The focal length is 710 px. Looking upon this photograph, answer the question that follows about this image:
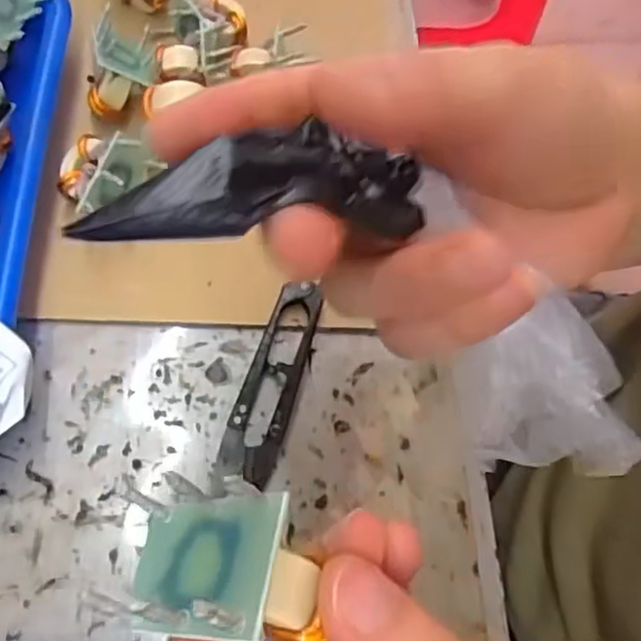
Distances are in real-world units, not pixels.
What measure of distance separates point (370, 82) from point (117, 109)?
215 mm

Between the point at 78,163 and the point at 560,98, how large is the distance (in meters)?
0.209

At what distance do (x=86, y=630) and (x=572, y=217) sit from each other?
0.217 metres

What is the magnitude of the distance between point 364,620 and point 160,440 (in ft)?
0.572

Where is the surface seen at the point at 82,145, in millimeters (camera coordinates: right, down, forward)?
(-107, -78, 306)

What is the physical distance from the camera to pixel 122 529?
26.5 cm

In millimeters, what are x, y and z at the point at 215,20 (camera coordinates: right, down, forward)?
(-52, -145, 343)

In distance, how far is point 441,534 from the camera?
0.934 feet

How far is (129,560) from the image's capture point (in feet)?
0.861

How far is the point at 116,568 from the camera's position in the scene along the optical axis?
26.0 centimetres

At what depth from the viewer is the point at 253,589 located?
118 mm

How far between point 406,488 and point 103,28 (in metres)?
0.241

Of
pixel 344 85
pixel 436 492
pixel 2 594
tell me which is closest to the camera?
pixel 344 85

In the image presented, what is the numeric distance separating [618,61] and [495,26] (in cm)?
35.3

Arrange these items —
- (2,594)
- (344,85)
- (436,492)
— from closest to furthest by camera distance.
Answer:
(344,85) → (2,594) → (436,492)

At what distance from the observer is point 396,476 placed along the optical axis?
291 mm

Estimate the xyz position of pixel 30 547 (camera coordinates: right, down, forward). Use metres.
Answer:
(-0.113, 0.089, 0.260)

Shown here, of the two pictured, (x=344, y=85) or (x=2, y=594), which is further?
(x=2, y=594)

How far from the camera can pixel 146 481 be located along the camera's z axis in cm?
27.6

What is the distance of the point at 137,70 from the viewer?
0.318 metres

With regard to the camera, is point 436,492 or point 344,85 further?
point 436,492

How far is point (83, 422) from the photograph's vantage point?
28.2 centimetres
